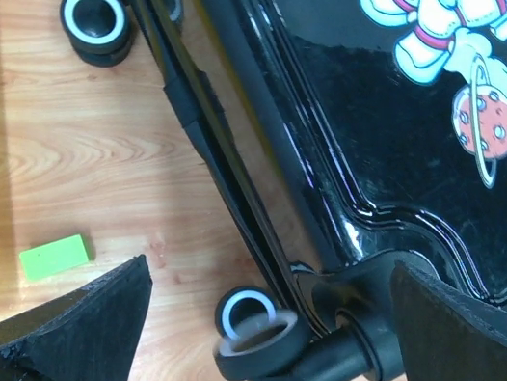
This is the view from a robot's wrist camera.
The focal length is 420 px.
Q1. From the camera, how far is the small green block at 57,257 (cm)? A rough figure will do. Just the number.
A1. 34

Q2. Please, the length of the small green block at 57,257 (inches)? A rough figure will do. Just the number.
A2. 2

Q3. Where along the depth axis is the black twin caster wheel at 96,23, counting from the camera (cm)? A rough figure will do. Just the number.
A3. 35

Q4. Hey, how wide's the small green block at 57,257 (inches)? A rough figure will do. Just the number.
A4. 1

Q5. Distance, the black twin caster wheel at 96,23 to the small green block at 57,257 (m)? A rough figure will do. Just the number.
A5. 0.20

